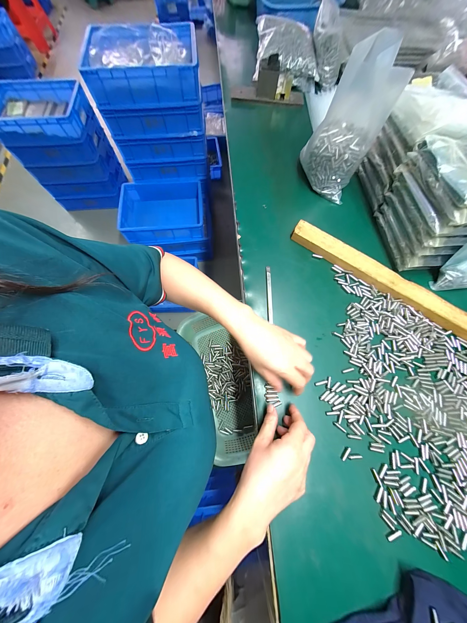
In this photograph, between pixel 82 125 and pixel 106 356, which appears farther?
pixel 82 125

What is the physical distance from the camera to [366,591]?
0.864ft

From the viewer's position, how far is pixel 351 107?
1.294 feet

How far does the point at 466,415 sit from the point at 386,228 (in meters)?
0.37

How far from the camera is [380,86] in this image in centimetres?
36.0

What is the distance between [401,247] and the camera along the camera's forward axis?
0.41 meters

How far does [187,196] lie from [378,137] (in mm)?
935

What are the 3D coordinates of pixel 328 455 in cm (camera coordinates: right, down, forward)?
(14.6, 22.2, 31.3)

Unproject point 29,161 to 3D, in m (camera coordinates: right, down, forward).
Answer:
(-1.059, -0.780, 1.058)

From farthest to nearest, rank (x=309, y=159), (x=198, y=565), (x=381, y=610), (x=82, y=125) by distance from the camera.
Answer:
(x=82, y=125) > (x=309, y=159) > (x=381, y=610) > (x=198, y=565)

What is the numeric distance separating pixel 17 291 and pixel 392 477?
49.8 cm

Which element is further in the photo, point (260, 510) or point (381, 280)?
point (381, 280)

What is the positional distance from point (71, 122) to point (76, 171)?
0.24 m

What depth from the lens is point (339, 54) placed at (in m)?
0.55

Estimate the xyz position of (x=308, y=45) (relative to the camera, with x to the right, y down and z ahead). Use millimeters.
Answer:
(206, -728, 558)

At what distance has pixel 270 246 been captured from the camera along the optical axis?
433mm

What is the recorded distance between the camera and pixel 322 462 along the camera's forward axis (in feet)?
1.01

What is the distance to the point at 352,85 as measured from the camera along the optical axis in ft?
1.19

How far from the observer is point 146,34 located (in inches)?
30.03

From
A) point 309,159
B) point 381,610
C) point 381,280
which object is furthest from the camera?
point 309,159

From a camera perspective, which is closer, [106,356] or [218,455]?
[106,356]

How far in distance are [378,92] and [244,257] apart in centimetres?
37.6

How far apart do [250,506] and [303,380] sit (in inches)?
6.27
